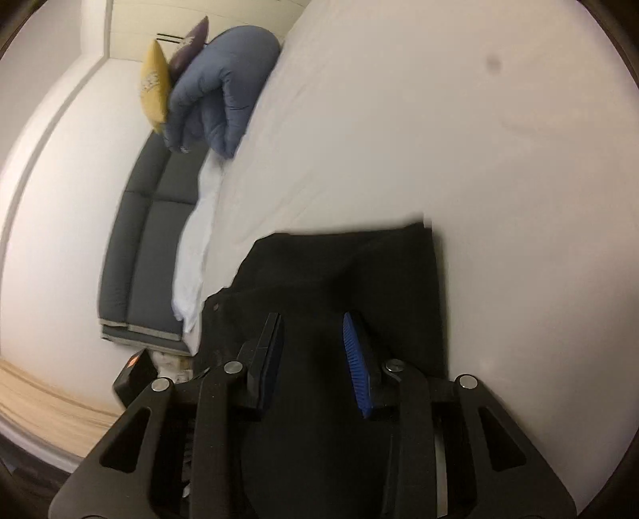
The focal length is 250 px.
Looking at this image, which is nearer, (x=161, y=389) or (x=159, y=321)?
(x=161, y=389)

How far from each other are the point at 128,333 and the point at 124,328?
0.055 metres

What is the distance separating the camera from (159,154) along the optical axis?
4.948 feet

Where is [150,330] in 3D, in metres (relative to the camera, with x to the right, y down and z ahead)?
(-1.165, 0.461, 1.412)

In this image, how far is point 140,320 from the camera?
138.6cm

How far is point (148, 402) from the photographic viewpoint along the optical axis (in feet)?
0.181

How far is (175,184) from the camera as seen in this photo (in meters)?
1.567

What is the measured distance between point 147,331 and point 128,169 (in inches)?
51.66

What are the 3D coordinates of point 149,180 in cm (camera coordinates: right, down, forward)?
(-125.8, -63.8, 148.0)

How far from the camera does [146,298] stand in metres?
1.422

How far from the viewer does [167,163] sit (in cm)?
153.9

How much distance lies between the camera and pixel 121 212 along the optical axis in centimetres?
137.3

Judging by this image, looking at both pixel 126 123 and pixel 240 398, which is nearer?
pixel 240 398

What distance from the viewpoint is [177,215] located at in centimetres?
157.2

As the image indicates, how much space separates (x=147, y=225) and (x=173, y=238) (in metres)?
0.240

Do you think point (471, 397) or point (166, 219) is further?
point (166, 219)

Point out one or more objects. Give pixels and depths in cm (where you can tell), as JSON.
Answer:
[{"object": "yellow cushion", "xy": [153, 88]}, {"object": "dark grey padded bench", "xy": [147, 248], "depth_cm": 145.9}]
